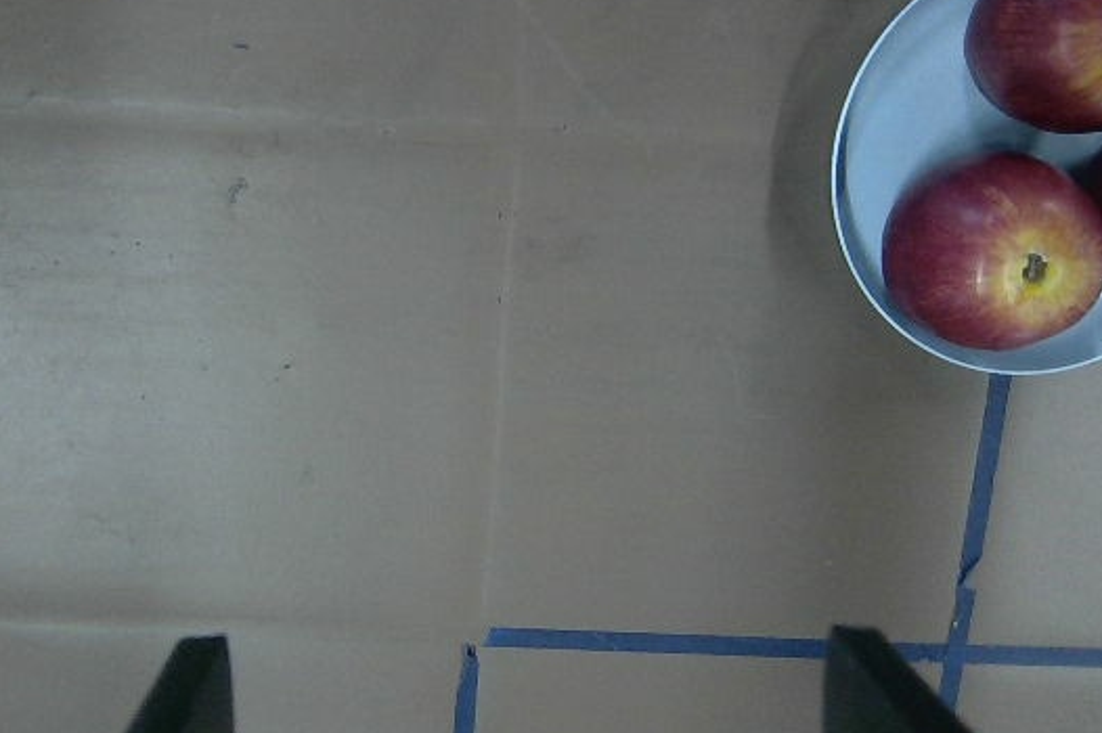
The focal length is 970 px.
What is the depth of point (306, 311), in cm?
43.4
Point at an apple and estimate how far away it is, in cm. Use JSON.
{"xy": [998, 250], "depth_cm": 36.4}
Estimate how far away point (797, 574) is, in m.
0.462
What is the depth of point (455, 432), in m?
0.446
